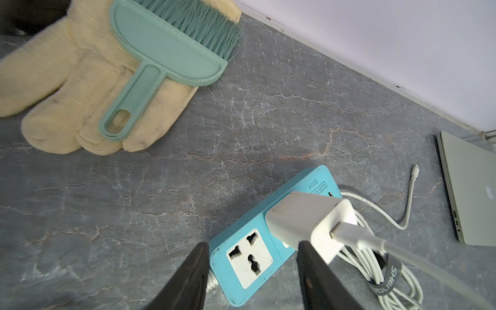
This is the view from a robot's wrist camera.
(1) Is the target, the blue power strip at [314, 181], left or right of where the fingers are?
Solution: right
(2) my fingertips and the white adapter at [305, 215]: how far apart? Report lengths in mm. Roughly is fine.
Solution: 60 millimetres
(3) tcp to the blue power strip at [314, 181] along the approach axis, how far
Report lengths in mm. Roughly is fine.
Solution: 98 millimetres
